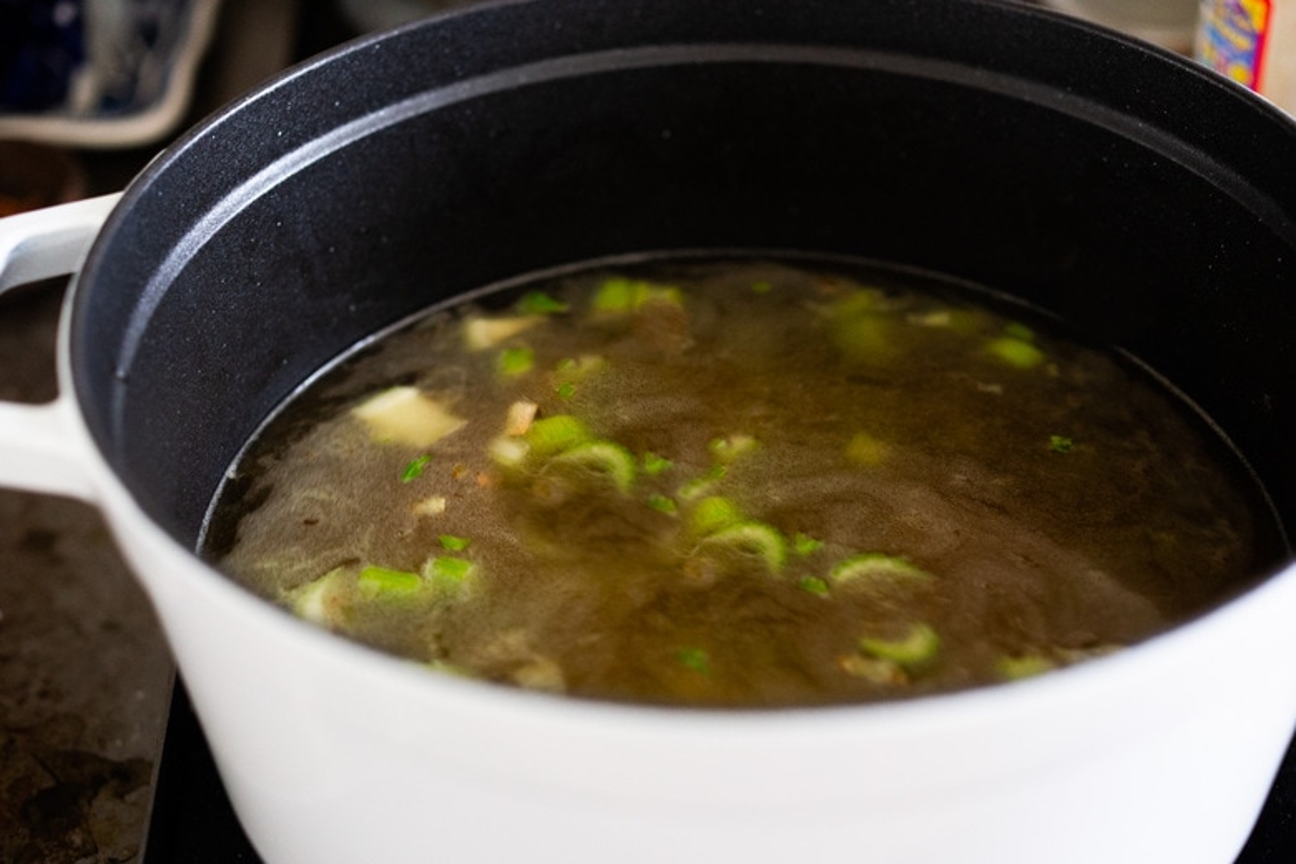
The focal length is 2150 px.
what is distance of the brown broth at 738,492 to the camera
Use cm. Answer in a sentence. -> It's about 46.0 centimeters away.
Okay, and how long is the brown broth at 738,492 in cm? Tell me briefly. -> 22.5 centimeters.
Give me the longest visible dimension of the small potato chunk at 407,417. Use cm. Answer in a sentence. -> It measures roughly 2.5 centimeters.
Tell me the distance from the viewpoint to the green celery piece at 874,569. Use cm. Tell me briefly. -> Estimated at 43.6 centimeters.
